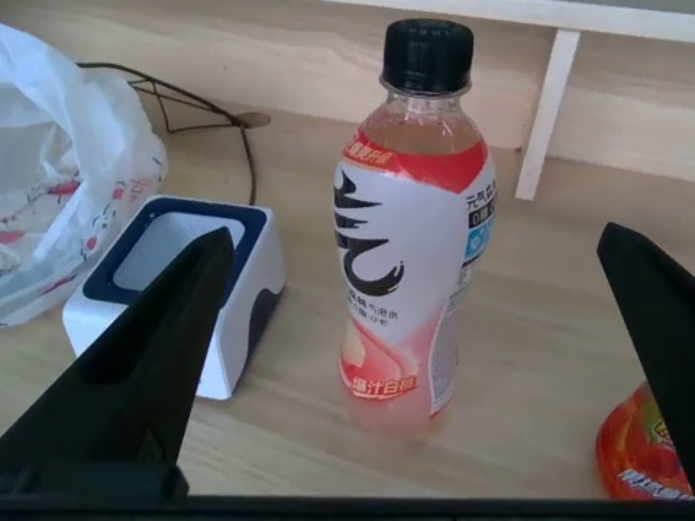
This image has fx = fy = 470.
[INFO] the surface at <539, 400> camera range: 285 millimeters
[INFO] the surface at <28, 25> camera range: 667 millimeters
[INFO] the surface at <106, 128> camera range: 409 millimeters
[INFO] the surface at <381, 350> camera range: 214 millimeters
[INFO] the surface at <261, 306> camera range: 310 millimeters
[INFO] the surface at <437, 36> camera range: 136 millimeters
